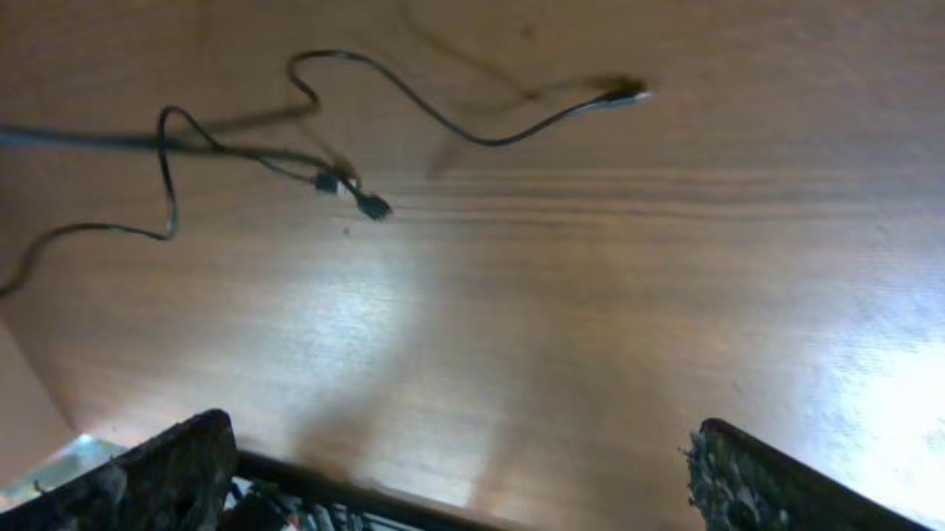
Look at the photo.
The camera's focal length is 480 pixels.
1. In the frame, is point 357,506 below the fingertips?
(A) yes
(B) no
(A) yes
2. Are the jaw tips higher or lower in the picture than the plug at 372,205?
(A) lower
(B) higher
(A) lower
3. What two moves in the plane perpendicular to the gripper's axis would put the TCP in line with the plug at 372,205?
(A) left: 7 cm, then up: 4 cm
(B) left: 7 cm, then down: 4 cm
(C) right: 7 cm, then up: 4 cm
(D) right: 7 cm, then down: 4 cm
(B) left: 7 cm, then down: 4 cm
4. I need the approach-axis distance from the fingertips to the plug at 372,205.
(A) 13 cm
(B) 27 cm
(B) 27 cm
